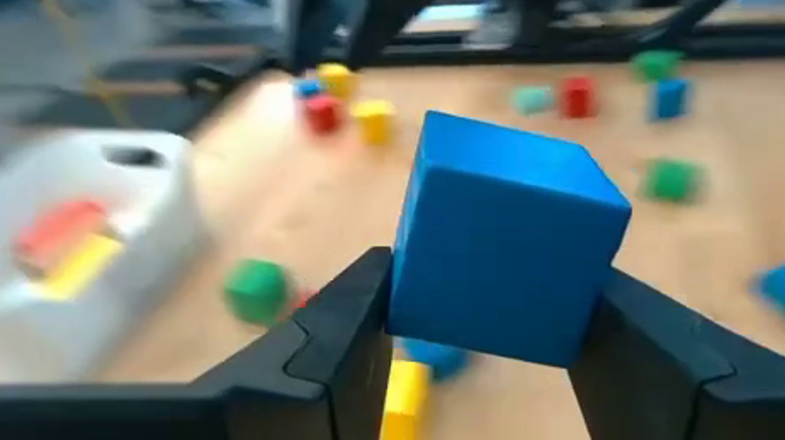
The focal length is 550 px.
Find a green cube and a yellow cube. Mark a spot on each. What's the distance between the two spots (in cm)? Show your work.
Green cube: at (254, 287), depth ~ 35.2 cm
Yellow cube: at (374, 111), depth ~ 54.3 cm
Gap across the image ~ 15.1 cm
Depth gap = 54.3 - 35.2 = 19.1 cm
Distance = sqrt(gap across the image**2 + depth gap**2) = sqrt(15.1**2 + 19.1**2) = 24.3 cm
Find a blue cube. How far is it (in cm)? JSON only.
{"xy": [513, 220], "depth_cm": 8.0}
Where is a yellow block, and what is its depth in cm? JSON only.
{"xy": [408, 376], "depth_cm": 28.2}
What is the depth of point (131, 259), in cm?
37.1
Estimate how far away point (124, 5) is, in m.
4.70
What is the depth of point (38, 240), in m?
0.42
